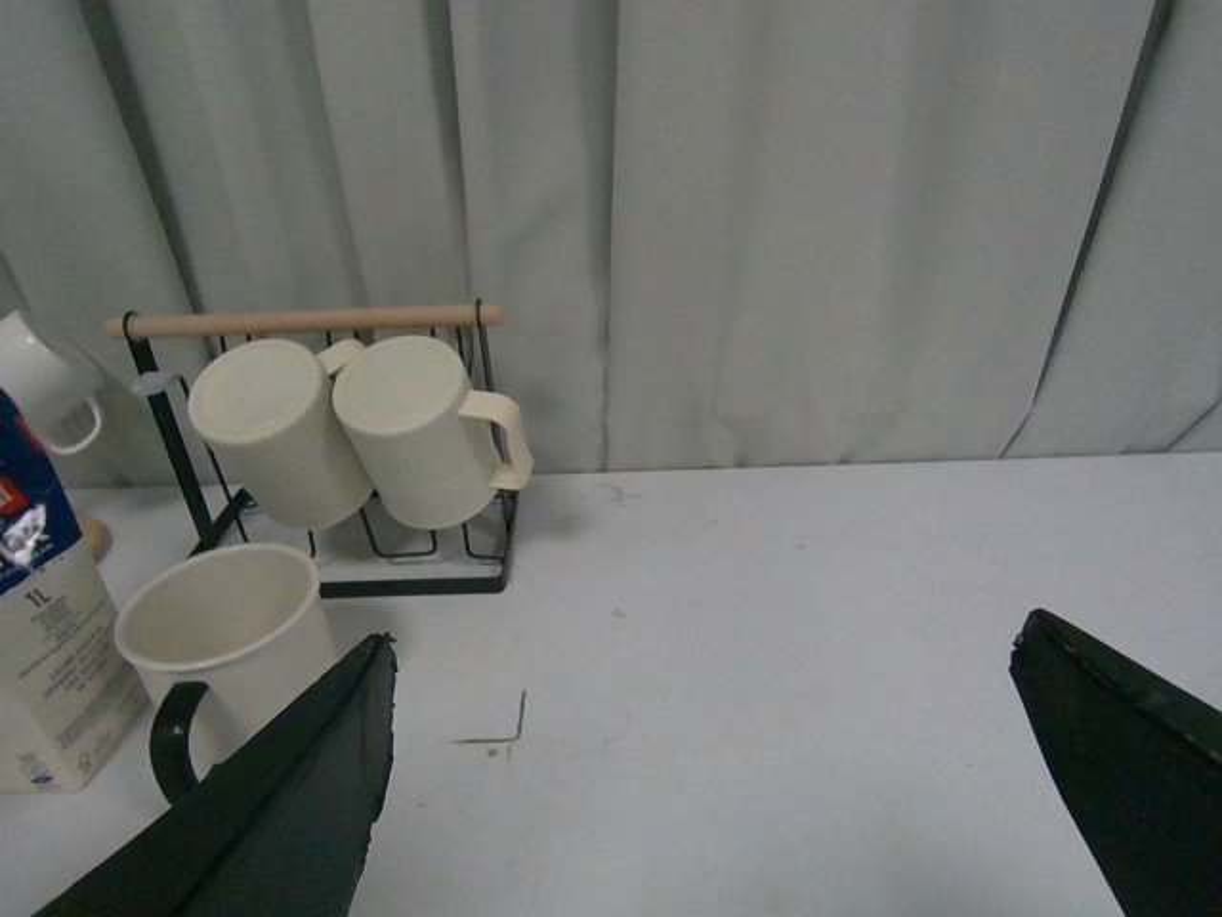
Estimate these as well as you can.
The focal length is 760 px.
What's the cup at (409, 409)'s width?

Roughly 0.082 meters.

What is the length of the cup at (409, 409) at its widest or tallest, whichever is longer?

Roughly 0.117 meters.

